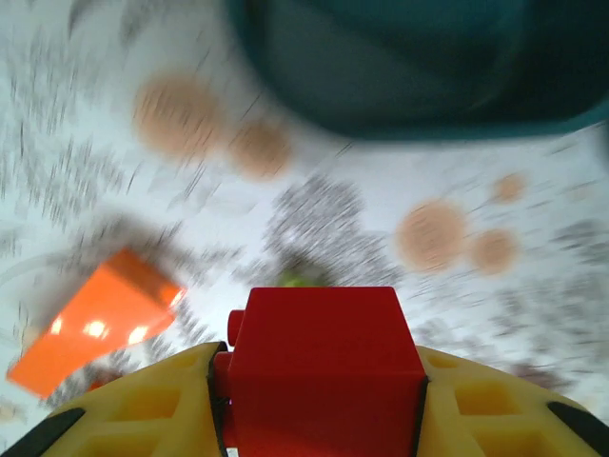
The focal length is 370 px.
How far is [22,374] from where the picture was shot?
154 mm

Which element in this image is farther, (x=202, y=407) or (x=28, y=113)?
(x=28, y=113)

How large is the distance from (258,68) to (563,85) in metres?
0.137

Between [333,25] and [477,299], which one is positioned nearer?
[333,25]

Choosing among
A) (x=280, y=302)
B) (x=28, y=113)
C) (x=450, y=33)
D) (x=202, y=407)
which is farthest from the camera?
(x=450, y=33)

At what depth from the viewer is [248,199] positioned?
0.615 ft

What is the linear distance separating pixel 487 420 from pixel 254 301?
55mm

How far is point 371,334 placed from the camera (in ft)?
0.265

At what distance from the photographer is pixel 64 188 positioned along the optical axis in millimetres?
171

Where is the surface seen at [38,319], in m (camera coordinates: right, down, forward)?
(-0.133, 0.044, 0.181)

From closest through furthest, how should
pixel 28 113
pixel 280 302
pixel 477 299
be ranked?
pixel 280 302 → pixel 28 113 → pixel 477 299

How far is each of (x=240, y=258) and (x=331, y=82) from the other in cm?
9.9

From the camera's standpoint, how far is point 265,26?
169 millimetres

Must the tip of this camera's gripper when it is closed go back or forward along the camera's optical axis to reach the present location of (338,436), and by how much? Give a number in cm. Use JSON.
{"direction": "back", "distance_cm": 1.7}

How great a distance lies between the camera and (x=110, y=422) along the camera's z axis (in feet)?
0.198

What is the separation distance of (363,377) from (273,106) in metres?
0.143

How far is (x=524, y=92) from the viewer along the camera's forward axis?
7.05 inches

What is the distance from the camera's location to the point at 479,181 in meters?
0.208

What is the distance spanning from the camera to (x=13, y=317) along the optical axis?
179mm

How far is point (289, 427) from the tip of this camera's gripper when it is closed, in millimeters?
20

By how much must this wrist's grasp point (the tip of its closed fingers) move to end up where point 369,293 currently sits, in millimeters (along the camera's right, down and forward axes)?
(14, -18, 1)

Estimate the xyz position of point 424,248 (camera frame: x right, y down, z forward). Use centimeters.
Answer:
(6.6, 1.1, 21.0)

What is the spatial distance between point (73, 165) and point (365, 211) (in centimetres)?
14.4

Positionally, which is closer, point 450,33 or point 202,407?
point 202,407

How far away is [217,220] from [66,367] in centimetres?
9.1

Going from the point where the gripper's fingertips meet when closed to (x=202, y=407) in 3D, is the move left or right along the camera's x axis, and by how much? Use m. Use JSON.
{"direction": "left", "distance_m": 0.022}

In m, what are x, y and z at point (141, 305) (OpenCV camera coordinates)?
(-0.071, 0.032, 0.157)
